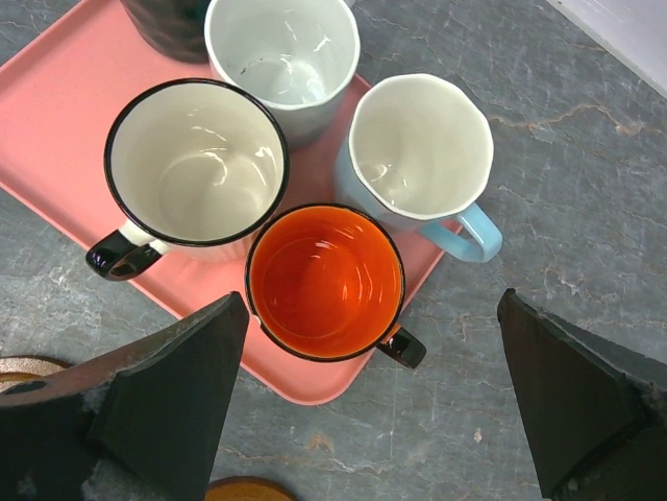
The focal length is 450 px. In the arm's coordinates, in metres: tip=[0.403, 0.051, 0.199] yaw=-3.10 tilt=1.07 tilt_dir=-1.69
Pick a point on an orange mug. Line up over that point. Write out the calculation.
Orange mug: at (325, 266)
Where the gripper would land: (305, 313)
Offset right in the picture: about 0.013 m
Offset up in the picture: about 0.034 m
Picture right, in the arm's axes = (cos(yaw), sin(yaw)) = (cos(-3.10), sin(-3.10)) = (-0.999, -0.042)
Picture up, in the arm's axes = (-sin(yaw), cos(yaw)) = (0.042, -0.999)
Move = offset right * picture right + offset up * picture up = 0.013 * (-0.999, -0.042) + 0.034 * (0.042, -0.999) = (-0.012, -0.035) m
New position = tip + move = (0.403, 0.051) + (-0.012, -0.035) = (0.391, 0.016) m
Length of the move = sqrt((-0.012)^2 + (-0.035)^2) = 0.037 m
Lined up before moving (within 0.02 m)? 0.037 >= 0.02, so no
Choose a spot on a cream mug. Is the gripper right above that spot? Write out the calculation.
Cream mug: at (196, 161)
Where the gripper would land: (305, 313)
Offset right in the picture: about -0.079 m
Offset up in the picture: about 0.105 m
Picture right, in the arm's axes = (cos(yaw), sin(yaw)) = (cos(-3.10), sin(-3.10)) = (-0.999, -0.042)
Picture up, in the arm's axes = (-sin(yaw), cos(yaw)) = (0.042, -0.999)
Move = offset right * picture right + offset up * picture up = -0.079 * (-0.999, -0.042) + 0.105 * (0.042, -0.999) = (0.083, -0.102) m
New position = tip + move = (0.403, 0.051) + (0.083, -0.102) = (0.486, -0.051) m
Length of the move = sqrt(0.083^2 + (-0.102)^2) = 0.132 m
Lined up (within 0.02 m)? 0.132 >= 0.02, so no
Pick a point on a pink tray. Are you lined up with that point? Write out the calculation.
Pink tray: at (33, 117)
Where the gripper would land: (305, 313)
Offset right in the picture: about -0.182 m
Offset up in the picture: about 0.128 m
Picture right, in the arm's axes = (cos(yaw), sin(yaw)) = (cos(-3.10), sin(-3.10)) = (-0.999, -0.042)
Picture up, in the arm's axes = (-sin(yaw), cos(yaw)) = (0.042, -0.999)
Move = offset right * picture right + offset up * picture up = -0.182 * (-0.999, -0.042) + 0.128 * (0.042, -0.999) = (0.187, -0.120) m
New position = tip + move = (0.403, 0.051) + (0.187, -0.120) = (0.590, -0.069) m
Length of the move = sqrt(0.187^2 + (-0.120)^2) = 0.222 m
Lined up (within 0.02 m)? 0.222 >= 0.02, so no
